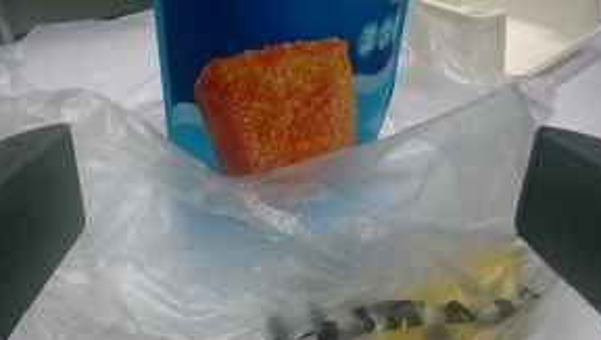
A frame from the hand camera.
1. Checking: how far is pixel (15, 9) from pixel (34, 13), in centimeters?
6.8 centimeters
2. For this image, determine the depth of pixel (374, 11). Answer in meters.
0.200 meters
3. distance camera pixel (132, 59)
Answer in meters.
0.410 meters
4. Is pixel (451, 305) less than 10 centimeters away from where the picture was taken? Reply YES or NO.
NO
